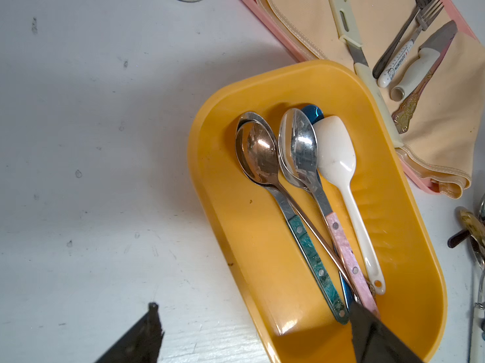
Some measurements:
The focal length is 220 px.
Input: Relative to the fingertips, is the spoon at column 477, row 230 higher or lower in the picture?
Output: higher
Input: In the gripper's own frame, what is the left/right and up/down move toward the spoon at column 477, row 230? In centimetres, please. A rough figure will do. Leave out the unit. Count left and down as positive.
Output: (-30, 9)
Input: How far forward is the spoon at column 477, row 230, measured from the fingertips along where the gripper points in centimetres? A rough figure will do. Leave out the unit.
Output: 18
